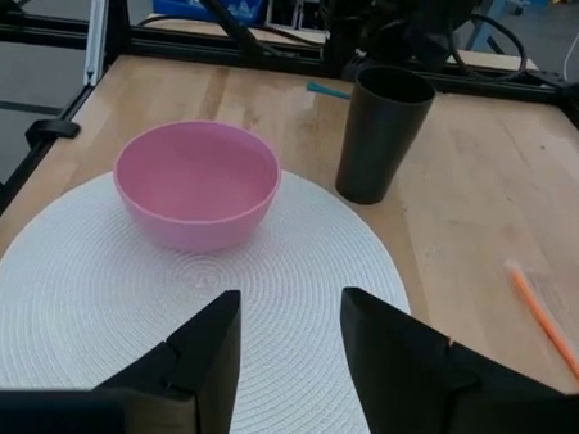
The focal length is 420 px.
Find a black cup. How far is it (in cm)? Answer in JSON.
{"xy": [369, 127], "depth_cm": 40.4}
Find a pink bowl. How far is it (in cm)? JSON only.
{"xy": [198, 173], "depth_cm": 43.8}
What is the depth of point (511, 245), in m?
0.435
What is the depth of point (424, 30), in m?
0.452
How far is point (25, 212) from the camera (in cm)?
41.8
